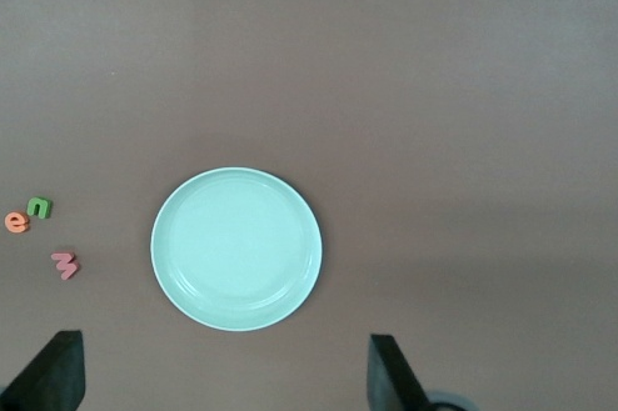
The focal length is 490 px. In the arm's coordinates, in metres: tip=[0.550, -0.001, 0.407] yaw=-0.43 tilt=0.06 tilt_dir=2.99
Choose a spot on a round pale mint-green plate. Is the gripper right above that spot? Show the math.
Round pale mint-green plate: pixel (235, 241)
Spot straight below the gripper: (268, 177)
Offset right in the image ≈ -0.041 m
Offset up in the image ≈ -0.080 m
Image right, in the arm's axes = (cos(yaw), sin(yaw)) = (cos(-0.43), sin(-0.43)) = (0.909, -0.417)
Image up, in the arm's axes = (-sin(yaw), cos(yaw)) = (0.417, 0.909)
Move = offset right × image right + offset up × image up = -0.041 × (0.909, -0.417) + (-0.080) × (0.417, 0.909) = (-0.071, -0.056) m
Target = tip + move = (0.550, -0.001) + (-0.071, -0.056) = (0.479, -0.057) m
Length of the move = √((-0.071)² + (-0.056)²) = 0.090 m
Lined up (within 0.02 m)? 0.090 ≥ 0.02, so no
